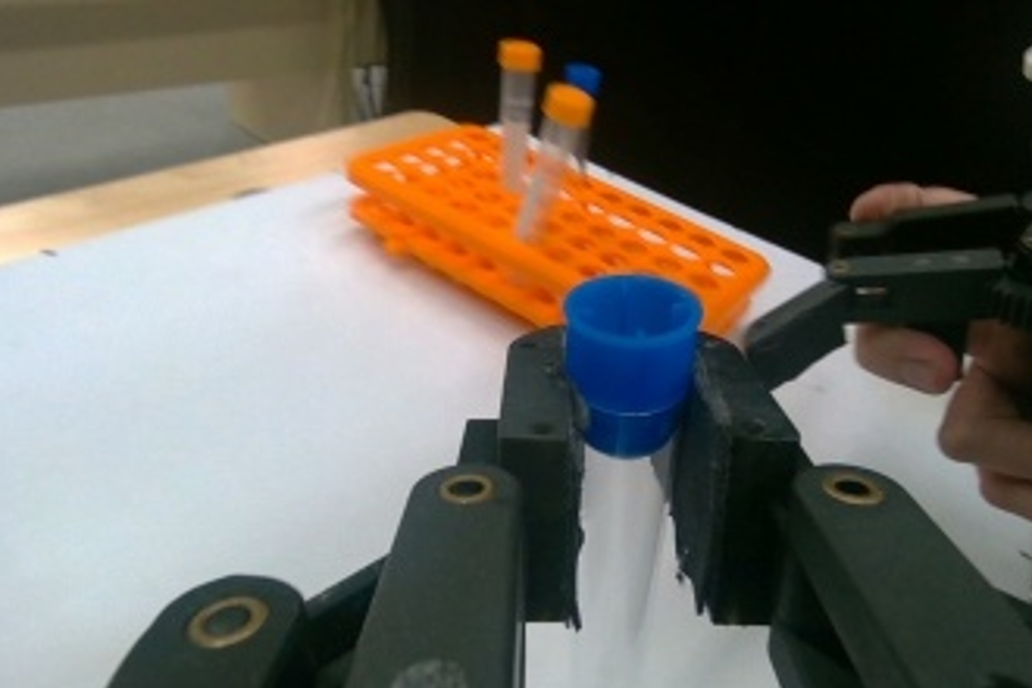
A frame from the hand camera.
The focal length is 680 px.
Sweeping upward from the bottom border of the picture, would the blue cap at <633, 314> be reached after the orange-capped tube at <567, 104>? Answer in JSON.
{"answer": "no"}
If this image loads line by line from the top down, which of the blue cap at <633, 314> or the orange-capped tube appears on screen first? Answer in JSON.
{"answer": "the orange-capped tube"}
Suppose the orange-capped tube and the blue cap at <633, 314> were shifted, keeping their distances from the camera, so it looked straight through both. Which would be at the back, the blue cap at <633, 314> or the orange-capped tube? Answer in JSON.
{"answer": "the orange-capped tube"}
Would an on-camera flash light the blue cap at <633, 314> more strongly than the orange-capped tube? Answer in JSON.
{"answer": "yes"}
